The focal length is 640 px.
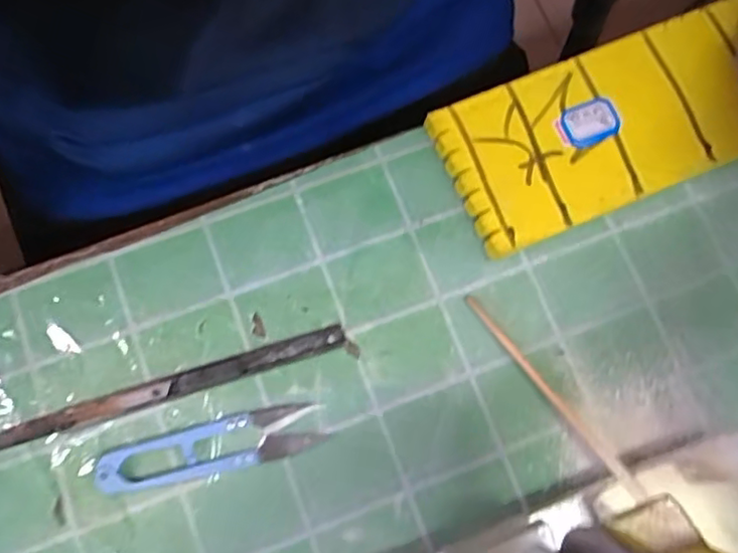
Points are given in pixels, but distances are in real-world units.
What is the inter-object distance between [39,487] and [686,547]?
25.7 centimetres

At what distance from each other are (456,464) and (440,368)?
0.145 ft

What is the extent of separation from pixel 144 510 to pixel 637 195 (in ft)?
0.908

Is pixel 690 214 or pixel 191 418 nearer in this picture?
pixel 191 418

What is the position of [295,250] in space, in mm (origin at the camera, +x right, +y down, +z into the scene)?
(-37, -13, 316)

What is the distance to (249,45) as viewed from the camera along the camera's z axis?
14.20 inches

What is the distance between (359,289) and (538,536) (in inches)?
5.21

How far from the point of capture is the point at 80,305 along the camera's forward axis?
0.992ft

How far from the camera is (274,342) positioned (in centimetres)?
30.7

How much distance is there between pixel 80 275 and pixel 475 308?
0.193 meters

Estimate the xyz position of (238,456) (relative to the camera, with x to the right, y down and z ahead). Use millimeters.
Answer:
(-60, 82, 291)

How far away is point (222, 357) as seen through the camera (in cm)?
30.2

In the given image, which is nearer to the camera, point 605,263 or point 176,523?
point 176,523

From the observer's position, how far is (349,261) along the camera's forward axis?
31.7cm

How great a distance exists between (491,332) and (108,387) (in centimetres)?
18.4

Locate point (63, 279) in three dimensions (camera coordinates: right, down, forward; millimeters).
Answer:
(-148, 1, 304)

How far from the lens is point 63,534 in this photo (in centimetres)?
28.1

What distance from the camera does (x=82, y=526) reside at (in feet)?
0.928

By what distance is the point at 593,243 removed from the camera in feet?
1.070

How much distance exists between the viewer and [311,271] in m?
0.314

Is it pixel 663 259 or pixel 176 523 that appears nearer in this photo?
pixel 176 523
